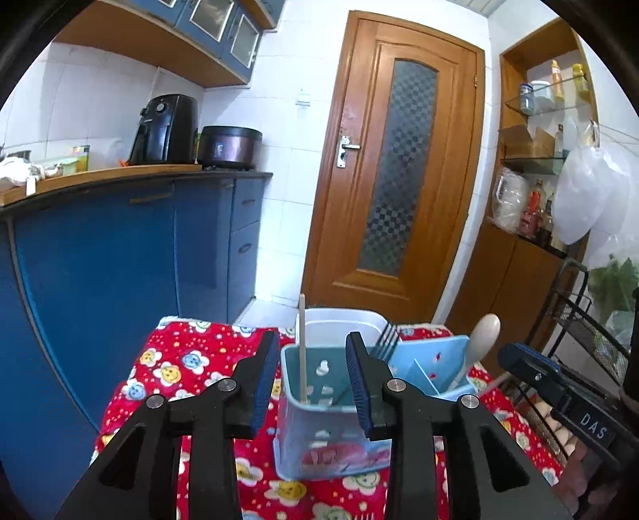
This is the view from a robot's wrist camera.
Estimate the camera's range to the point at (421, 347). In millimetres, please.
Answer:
211 mm
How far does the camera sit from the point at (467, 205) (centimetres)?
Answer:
117.9 cm
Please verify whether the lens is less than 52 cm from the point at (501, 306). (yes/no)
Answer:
no
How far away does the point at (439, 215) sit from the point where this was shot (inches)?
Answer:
48.5 in
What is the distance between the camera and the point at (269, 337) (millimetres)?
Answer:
112 mm
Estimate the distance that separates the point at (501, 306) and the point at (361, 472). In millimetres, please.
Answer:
985 mm
